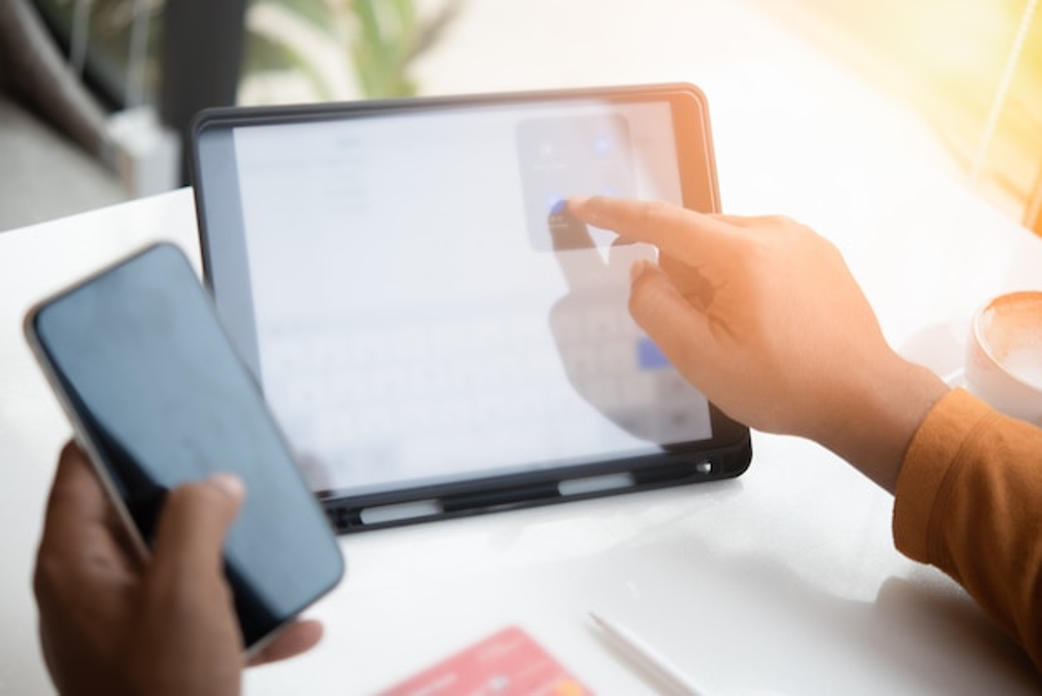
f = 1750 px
[request] Check whether the width of the smartphone @ x=185, y=427 is under 80 mm. Write 1 for yes and 0 for no.
[reply] 1
[request] Check whether the width of the tablet is under 400 mm. Write 1 for yes and 0 for no.
[reply] 1
[request] how long the smartphone @ x=185, y=427 in real life
[reply] 143 mm.
[request] camera to the tablet distance pls
[reply] 747 mm.
[request] What's the distance to the smartphone @ x=185, y=427 from the camera position?
[reply] 636 mm.
